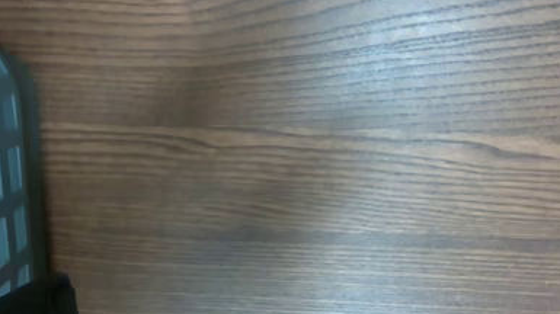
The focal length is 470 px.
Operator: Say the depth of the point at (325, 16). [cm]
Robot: Approx. 30.6cm
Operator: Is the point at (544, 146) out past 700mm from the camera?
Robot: No
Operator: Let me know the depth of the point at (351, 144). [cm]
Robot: Approx. 32.0cm
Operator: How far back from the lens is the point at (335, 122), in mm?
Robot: Approx. 318mm
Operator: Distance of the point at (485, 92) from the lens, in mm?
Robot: Approx. 308mm
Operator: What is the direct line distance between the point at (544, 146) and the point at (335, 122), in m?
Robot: Approx. 0.146m
